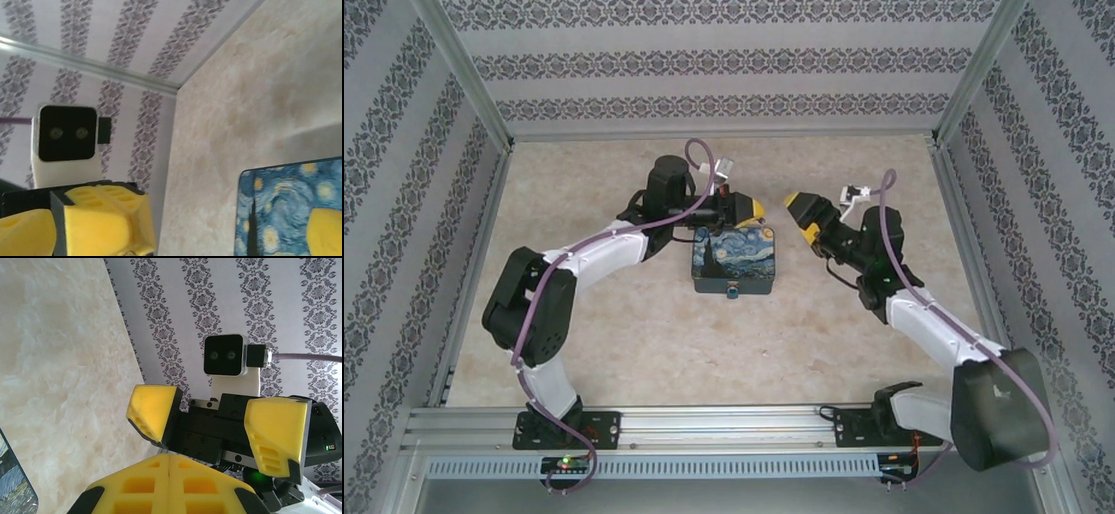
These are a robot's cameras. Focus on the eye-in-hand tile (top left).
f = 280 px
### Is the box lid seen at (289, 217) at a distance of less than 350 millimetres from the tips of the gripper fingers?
Yes.

